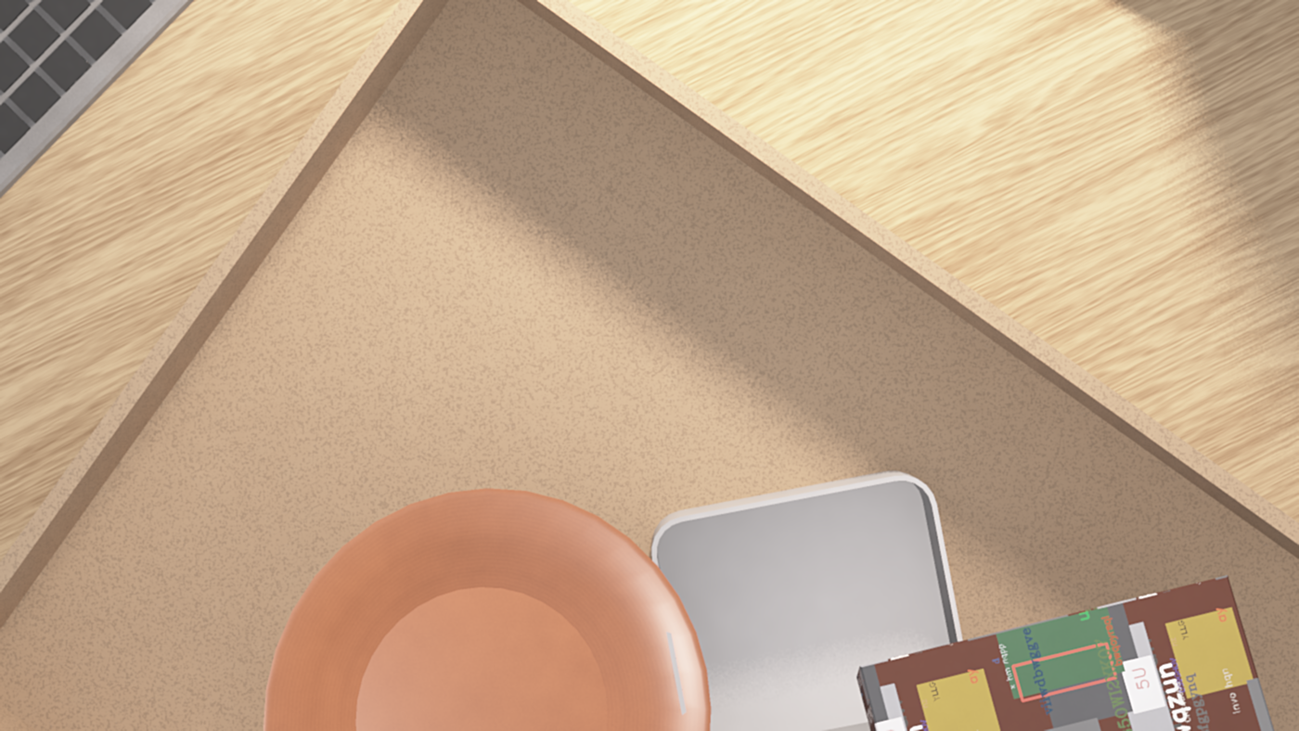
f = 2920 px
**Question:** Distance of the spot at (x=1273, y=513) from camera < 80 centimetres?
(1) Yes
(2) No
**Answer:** (2)

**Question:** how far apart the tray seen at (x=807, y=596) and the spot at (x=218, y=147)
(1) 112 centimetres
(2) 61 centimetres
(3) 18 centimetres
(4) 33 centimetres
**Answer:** (4)

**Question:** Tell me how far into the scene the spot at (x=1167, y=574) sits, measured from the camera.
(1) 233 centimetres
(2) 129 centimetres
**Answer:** (2)

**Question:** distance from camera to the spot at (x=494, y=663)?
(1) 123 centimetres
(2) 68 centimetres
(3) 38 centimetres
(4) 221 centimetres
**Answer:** (1)

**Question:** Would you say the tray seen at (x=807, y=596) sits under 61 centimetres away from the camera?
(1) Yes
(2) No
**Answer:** (2)

